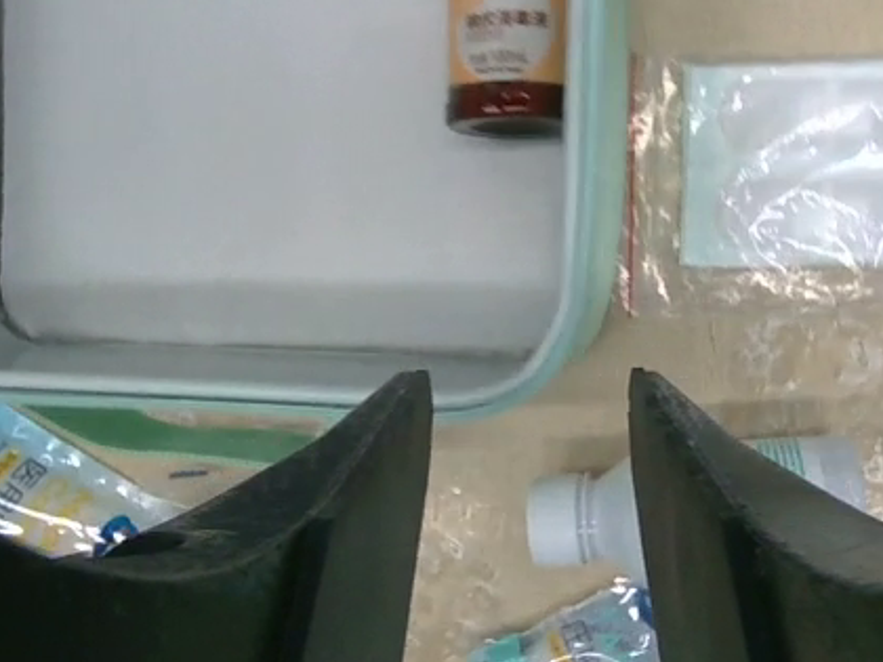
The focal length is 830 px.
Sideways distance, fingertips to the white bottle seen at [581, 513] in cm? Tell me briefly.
Roughly 1.6 centimeters right for the white bottle seen at [581, 513].
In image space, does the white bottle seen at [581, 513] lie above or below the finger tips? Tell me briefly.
The white bottle seen at [581, 513] appears below the finger tips in the 2D image.
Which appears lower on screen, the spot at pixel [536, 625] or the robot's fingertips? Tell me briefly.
The spot at pixel [536, 625] is lower in the photo.
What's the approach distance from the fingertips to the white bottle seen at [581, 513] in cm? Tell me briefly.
About 2.7 centimeters along the axis.
